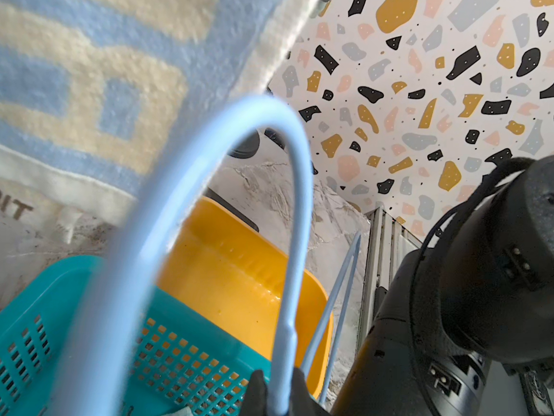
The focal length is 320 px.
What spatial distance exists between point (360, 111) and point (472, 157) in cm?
23.6

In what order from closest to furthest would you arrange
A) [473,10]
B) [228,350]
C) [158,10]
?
[158,10] < [228,350] < [473,10]

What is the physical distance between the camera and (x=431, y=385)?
0.148 metres

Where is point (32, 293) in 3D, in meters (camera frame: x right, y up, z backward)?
(-0.169, -0.055, -0.221)

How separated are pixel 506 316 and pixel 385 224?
0.626 m

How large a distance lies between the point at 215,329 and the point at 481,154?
619 mm

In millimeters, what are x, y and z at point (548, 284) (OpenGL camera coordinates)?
(90, -23, -109)

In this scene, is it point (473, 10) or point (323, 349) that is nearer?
point (323, 349)

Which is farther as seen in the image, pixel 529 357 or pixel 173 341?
pixel 173 341

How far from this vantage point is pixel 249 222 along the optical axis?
50.9 cm

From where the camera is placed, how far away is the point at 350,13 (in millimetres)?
571

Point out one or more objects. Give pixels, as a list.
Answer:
- thin pale blue wire hanger (301, 180)

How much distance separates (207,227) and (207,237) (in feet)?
0.054

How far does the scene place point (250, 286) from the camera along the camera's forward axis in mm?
445

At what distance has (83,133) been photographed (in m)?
0.095

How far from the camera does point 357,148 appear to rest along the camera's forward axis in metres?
0.705

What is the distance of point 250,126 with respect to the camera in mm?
59

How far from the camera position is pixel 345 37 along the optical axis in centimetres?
59.5
